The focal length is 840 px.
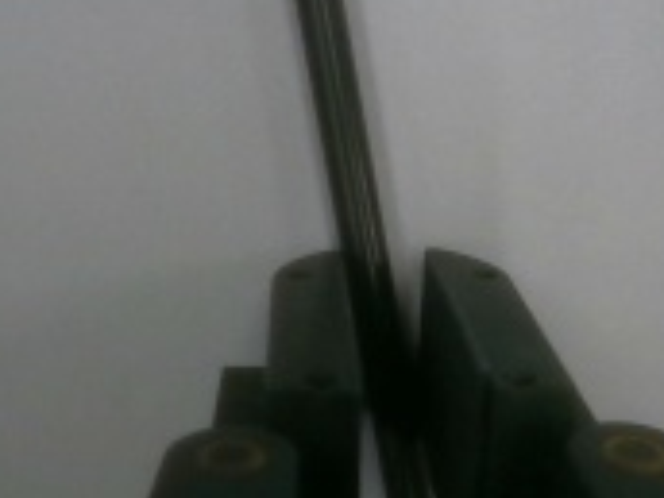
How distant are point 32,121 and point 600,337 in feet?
0.266

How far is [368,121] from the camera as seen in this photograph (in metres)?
0.111

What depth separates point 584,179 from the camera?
112 mm

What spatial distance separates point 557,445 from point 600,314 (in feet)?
0.157

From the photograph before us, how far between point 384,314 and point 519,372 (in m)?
0.027

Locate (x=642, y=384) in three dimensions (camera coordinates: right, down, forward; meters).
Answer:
(0.042, 0.018, 0.115)

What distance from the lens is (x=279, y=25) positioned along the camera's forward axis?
109mm

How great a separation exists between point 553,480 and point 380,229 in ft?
0.147

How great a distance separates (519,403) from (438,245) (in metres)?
0.041

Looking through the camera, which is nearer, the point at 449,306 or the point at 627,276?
the point at 449,306

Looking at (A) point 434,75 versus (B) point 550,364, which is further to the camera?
(A) point 434,75

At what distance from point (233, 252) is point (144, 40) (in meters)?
0.030

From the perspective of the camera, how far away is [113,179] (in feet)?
0.363

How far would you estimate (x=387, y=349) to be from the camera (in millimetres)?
96

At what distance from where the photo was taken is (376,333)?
0.097m

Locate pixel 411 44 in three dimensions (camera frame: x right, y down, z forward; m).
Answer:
(0.010, -0.026, 0.110)

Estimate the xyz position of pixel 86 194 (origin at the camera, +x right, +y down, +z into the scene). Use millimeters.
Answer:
(-33, -7, 111)

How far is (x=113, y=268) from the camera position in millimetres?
112

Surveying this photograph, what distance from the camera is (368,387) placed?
0.310 feet

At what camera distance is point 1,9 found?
0.108m
